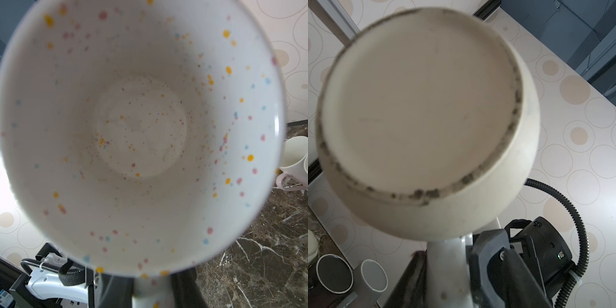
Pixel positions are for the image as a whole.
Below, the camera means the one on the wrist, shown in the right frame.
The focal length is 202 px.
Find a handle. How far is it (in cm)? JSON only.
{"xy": [450, 277], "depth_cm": 8.3}
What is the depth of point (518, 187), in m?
0.064
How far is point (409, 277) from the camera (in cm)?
7.5
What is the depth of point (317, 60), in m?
0.452
